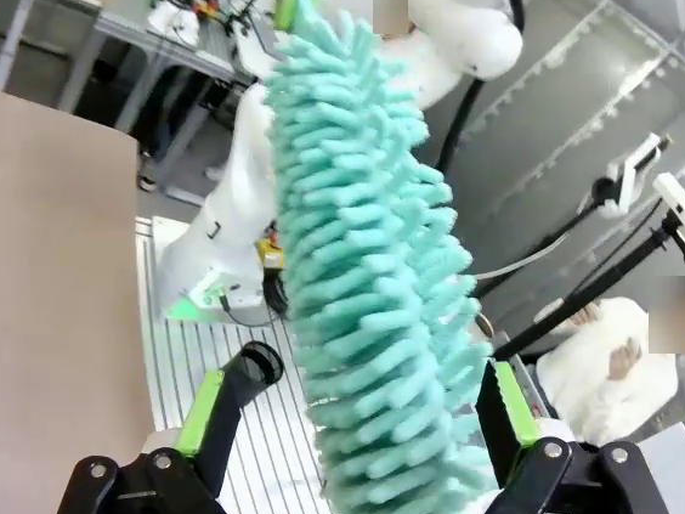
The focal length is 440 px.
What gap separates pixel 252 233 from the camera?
731 millimetres

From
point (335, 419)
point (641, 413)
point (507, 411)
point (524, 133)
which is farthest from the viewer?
point (524, 133)

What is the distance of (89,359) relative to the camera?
1.462 ft

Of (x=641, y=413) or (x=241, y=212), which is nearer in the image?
(x=241, y=212)

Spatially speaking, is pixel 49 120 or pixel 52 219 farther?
pixel 49 120

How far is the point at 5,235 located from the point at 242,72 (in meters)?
1.39

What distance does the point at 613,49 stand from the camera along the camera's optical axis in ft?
6.41

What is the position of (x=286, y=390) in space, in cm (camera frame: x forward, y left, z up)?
(80.0, 10.6, -25.2)

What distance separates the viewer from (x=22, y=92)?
1.69m

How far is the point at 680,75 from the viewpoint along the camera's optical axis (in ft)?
5.44

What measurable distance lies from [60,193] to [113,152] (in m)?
0.16

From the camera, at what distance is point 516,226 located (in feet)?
7.70

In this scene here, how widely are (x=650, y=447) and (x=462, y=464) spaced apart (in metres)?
0.49

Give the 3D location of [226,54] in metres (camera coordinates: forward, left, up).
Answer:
(1.675, 0.488, 0.853)

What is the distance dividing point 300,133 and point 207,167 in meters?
2.13

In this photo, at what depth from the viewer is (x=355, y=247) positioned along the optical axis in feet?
0.58

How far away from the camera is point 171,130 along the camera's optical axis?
70.93 inches

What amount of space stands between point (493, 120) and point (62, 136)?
244.3 cm

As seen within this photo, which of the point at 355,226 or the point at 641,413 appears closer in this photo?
the point at 355,226

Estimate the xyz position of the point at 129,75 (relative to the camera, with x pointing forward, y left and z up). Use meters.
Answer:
(1.935, 1.089, 0.922)

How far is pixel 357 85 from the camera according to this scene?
21.0cm

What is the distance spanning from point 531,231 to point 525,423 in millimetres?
2398

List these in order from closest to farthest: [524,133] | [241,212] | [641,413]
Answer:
[241,212] → [641,413] → [524,133]
